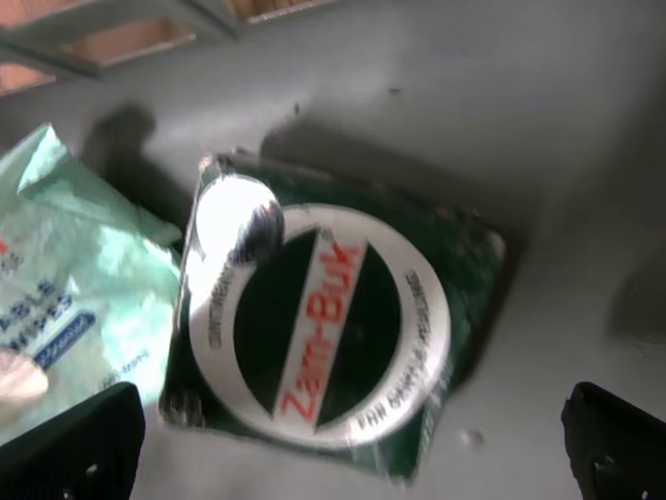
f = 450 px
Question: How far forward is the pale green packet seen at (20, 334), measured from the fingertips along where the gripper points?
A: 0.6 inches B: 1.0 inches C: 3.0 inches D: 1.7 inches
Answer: A

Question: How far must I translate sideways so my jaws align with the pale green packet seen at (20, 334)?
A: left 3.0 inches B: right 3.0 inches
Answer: A

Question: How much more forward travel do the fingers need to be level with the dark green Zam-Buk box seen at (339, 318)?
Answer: 0.3 inches

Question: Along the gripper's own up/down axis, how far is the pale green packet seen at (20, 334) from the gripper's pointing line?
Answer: up 0.3 inches

